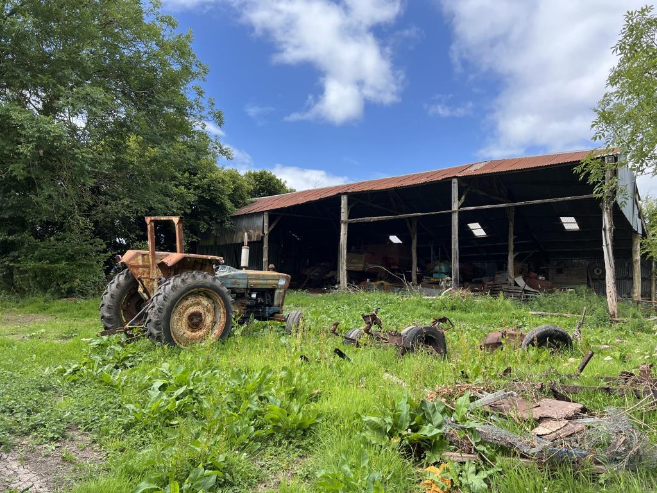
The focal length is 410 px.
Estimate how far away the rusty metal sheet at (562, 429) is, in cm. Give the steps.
Endpoints: (534, 428), (583, 430)
Physical size ≈ 32.8 cm
Apparent size = √((583 - 534)² + (430 - 428)²) = 49 px
Distance from the camera = focal length · physical size / apparent size = 410 · 32.8 / 49 = 274.4 cm
